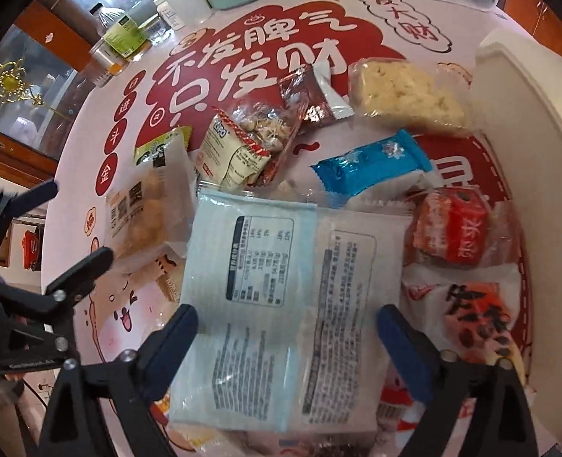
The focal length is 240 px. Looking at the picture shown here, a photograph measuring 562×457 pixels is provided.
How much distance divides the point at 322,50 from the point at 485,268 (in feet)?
0.82

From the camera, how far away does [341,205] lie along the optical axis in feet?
0.45

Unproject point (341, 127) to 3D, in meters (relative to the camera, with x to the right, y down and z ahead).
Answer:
(0.047, -0.079, 0.167)

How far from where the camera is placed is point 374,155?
133 mm

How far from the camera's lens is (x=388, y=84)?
13.5 centimetres

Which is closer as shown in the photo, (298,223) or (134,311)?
(298,223)

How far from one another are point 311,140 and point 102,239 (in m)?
0.26

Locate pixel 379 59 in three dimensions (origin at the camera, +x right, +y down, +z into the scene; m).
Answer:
(0.077, -0.137, 0.139)

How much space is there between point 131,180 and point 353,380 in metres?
0.20

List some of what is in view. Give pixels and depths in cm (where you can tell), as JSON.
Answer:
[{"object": "blue wrapper", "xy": [374, 165], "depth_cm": 13.1}, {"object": "nut pack", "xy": [248, 146], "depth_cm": 13.4}, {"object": "red-labelled pack", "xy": [455, 234], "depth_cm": 10.2}, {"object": "yellow crisp pack", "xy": [405, 92], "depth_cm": 13.1}, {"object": "white plastic bin", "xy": [535, 169]}]

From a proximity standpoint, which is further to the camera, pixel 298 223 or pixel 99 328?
pixel 99 328

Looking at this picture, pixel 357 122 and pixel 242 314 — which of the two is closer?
pixel 242 314

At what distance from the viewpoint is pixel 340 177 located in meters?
0.14

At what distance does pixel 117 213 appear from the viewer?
0.16 meters

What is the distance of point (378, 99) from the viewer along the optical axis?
13.9 cm

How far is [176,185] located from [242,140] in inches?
2.32

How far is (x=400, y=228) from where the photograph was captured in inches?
4.73

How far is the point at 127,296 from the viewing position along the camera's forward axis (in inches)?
7.53
